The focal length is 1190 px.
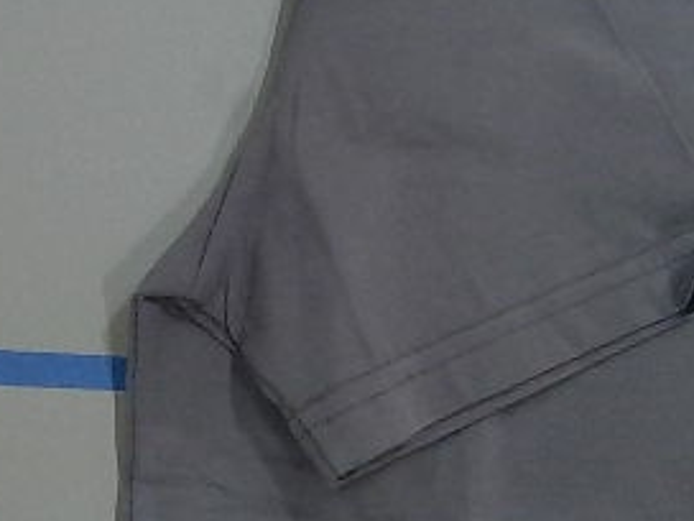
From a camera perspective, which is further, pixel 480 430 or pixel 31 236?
pixel 480 430

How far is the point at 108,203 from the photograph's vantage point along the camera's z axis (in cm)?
34.9

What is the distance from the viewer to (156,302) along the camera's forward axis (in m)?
0.342

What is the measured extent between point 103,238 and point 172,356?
0.133 feet

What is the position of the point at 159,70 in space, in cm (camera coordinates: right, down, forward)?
(-5.8, -5.9, 36.7)

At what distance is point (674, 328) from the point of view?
395 millimetres

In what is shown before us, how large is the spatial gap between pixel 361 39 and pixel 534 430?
0.137 m

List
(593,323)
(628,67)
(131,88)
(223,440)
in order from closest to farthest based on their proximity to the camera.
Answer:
(223,440) < (131,88) < (593,323) < (628,67)

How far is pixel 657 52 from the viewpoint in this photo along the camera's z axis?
427mm

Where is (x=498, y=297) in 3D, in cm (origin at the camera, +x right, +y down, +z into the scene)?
(4.7, 1.2, 37.8)

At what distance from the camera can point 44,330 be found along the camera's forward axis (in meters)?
0.331

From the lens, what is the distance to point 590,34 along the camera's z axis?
1.378 ft

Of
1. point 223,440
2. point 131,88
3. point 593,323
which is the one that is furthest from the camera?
point 593,323

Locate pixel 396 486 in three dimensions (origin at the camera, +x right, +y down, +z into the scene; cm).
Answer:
(1.5, 6.7, 35.0)

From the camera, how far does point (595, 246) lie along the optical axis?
1.296ft

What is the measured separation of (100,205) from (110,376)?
5.2 cm

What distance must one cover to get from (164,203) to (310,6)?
8.5 cm

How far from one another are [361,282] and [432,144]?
55mm

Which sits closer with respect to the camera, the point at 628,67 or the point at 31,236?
the point at 31,236

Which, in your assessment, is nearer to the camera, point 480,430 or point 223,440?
point 223,440

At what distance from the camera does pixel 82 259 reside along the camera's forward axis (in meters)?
0.341

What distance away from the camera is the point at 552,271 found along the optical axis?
38.7cm

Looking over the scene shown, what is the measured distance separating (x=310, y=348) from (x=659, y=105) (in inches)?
6.20
